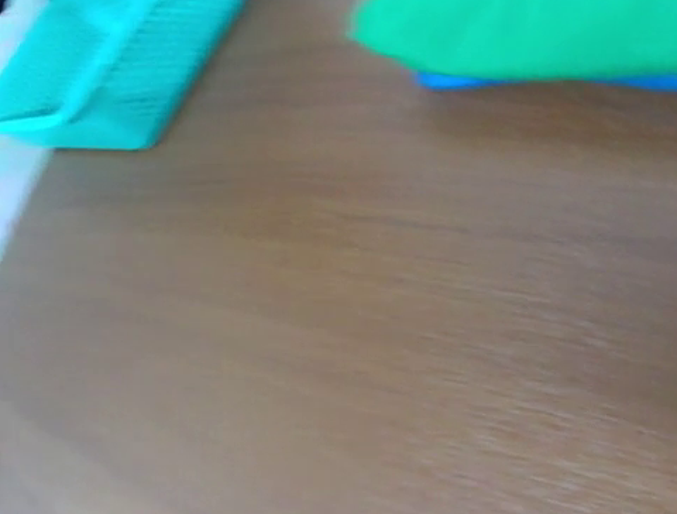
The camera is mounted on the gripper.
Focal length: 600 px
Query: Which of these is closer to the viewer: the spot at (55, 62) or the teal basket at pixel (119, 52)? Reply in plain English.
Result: Of the spot at (55, 62) and the teal basket at pixel (119, 52), the lower depth value goes to the teal basket at pixel (119, 52).
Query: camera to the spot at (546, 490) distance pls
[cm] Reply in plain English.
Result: The distance from the camera to the spot at (546, 490) is 23.6 cm.
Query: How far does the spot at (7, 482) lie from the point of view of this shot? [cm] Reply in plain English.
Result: The distance from the camera to the spot at (7, 482) is 44.1 cm.
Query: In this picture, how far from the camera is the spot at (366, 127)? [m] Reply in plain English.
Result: The range from the camera to the spot at (366, 127) is 0.394 m.
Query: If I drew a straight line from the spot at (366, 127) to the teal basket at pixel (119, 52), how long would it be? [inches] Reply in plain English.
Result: A string stretched from the spot at (366, 127) to the teal basket at pixel (119, 52) would measure 8.7 in.
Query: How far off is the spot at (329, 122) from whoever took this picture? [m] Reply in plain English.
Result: In this image, the depth of the spot at (329, 122) is roughly 0.416 m.
